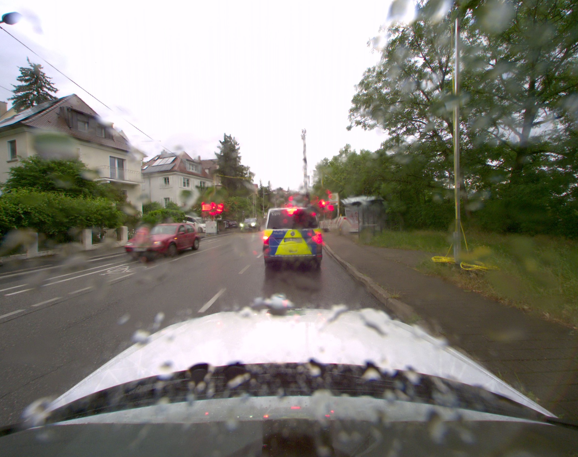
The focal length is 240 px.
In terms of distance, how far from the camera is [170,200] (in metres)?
34.0

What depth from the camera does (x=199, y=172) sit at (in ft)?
127

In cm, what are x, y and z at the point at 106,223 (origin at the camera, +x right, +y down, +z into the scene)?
(-982, -28, 1239)

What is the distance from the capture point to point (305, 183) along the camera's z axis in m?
58.0

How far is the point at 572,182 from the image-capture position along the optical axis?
33.4 feet

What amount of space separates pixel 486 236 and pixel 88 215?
18995mm

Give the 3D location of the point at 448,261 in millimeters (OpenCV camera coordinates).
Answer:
(3646, 736, 5543)

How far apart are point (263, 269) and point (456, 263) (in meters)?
4.73

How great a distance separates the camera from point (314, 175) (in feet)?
181

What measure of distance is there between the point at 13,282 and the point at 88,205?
707 cm

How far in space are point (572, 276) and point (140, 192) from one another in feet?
93.6

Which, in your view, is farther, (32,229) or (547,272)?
(32,229)

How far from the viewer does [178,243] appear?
10279 millimetres

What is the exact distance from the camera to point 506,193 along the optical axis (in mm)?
10938

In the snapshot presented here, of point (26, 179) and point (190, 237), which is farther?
point (26, 179)

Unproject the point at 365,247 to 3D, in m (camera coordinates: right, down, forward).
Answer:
(3.69, 0.89, 11.61)

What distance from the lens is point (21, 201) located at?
886 centimetres

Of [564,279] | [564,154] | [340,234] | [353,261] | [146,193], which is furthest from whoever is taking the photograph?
[146,193]

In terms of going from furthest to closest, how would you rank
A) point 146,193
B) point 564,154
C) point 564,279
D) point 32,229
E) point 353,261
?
point 146,193 → point 564,154 → point 32,229 → point 353,261 → point 564,279

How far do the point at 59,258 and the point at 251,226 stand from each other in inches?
774

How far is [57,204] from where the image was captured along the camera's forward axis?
33.3ft

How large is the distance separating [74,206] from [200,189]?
27568mm

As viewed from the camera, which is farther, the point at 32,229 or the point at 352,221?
the point at 352,221
